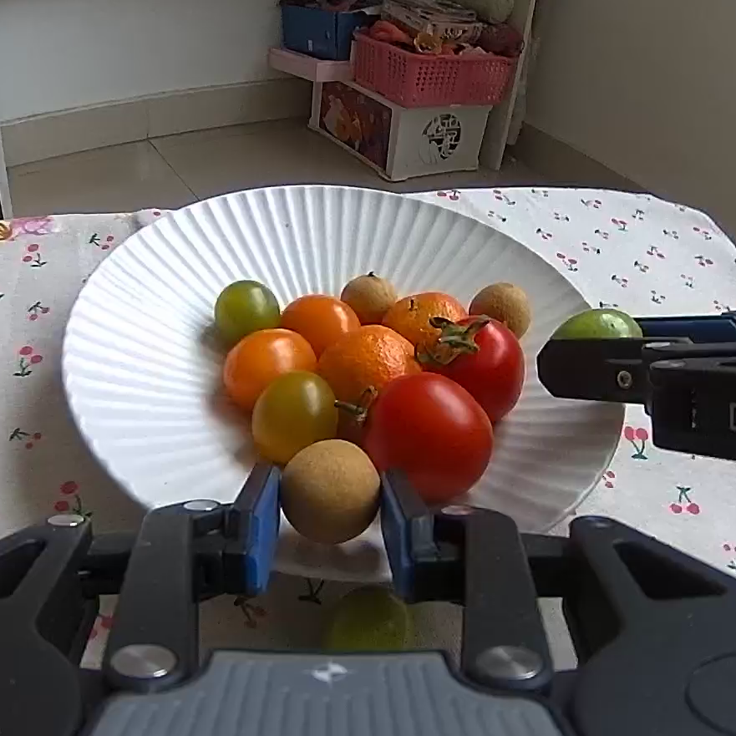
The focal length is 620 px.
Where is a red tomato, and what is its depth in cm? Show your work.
Position in the image: (428, 431)
Edge pixels: (375, 399), (484, 470)
Apparent span = sqrt((484 - 375)^2 + (470 - 399)^2) = 130 px
Physical span: about 4.0 cm
Distance = focal length * physical span / apparent span = 620 * 4.0 / 130 = 19.1 cm
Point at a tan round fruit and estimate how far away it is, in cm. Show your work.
Position in the image: (331, 480)
Edge pixels: (324, 543), (335, 440)
Apparent span = sqrt((335 - 324)^2 + (543 - 440)^2) = 104 px
Physical span: about 2.5 cm
Distance = focal length * physical span / apparent span = 620 * 2.5 / 104 = 14.9 cm
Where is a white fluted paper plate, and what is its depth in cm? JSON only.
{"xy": [149, 405], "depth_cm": 20.7}
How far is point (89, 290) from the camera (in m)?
0.229
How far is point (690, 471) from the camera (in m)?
0.234
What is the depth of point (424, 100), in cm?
106.9
